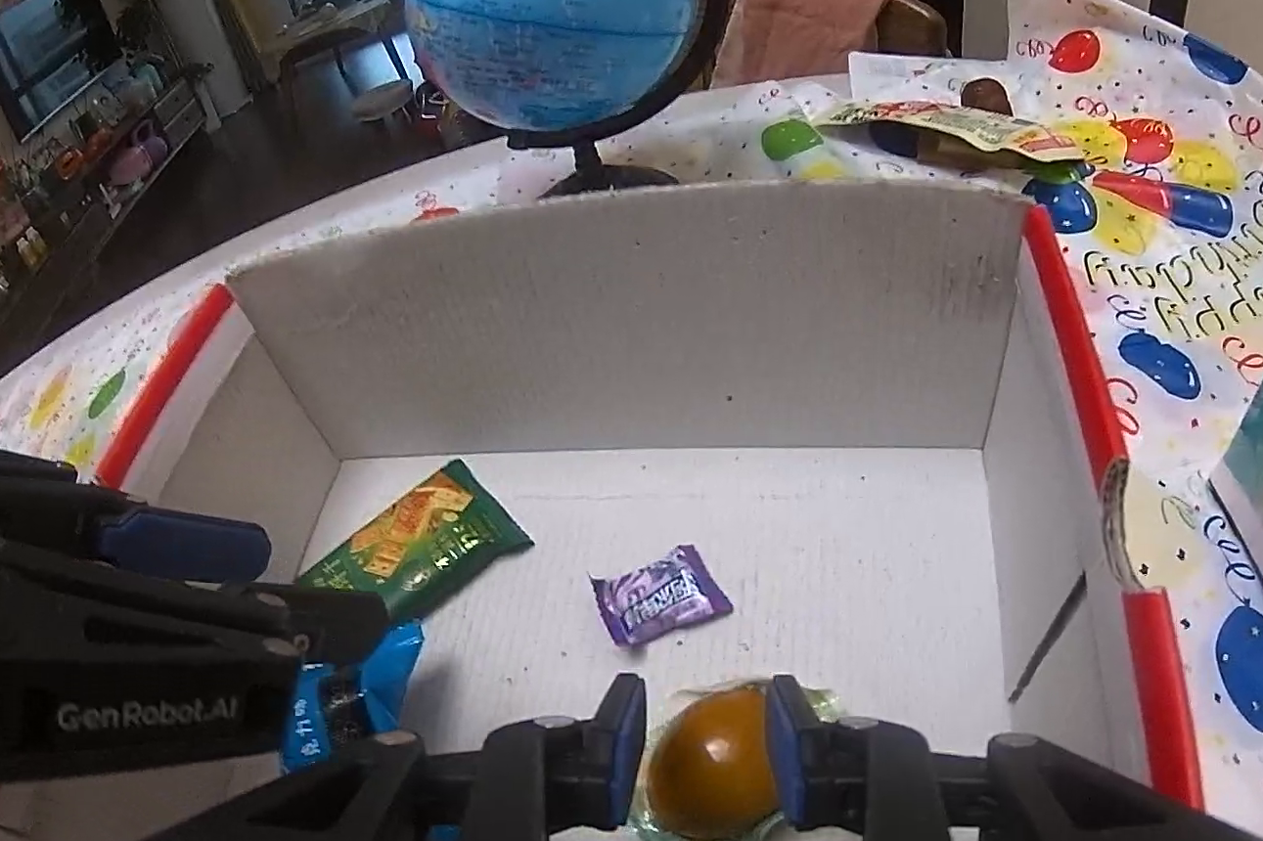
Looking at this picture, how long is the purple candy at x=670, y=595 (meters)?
My estimate is 0.038 meters.
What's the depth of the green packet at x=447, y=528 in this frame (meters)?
0.256 meters or so.
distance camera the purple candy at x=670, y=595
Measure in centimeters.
It's 23.7 centimeters away.
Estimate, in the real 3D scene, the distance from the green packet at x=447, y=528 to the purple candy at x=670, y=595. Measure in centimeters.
Close to 8.8 centimeters.
